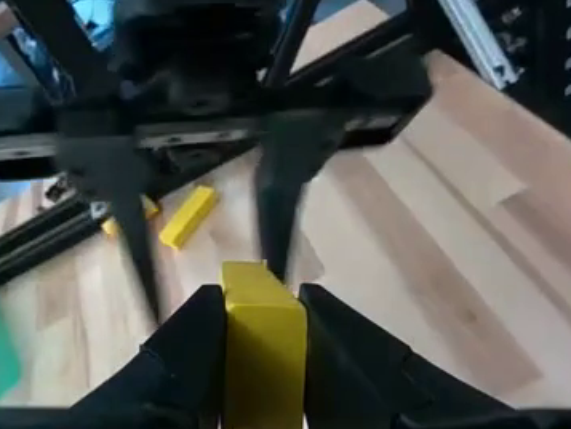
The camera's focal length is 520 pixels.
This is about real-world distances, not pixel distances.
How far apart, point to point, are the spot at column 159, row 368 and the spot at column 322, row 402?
A straight line from the spot at column 159, row 368 to the spot at column 322, row 402 would be 2.9 cm long.
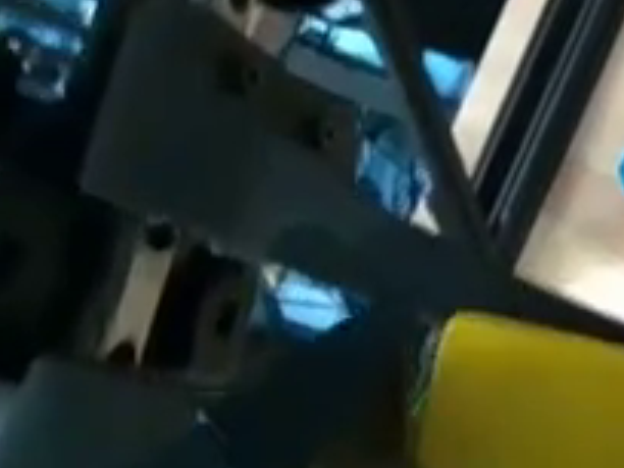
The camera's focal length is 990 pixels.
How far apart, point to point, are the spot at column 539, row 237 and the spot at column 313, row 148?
A straight line from the spot at column 539, row 237 to the spot at column 313, row 148 would be 45.2 cm long.
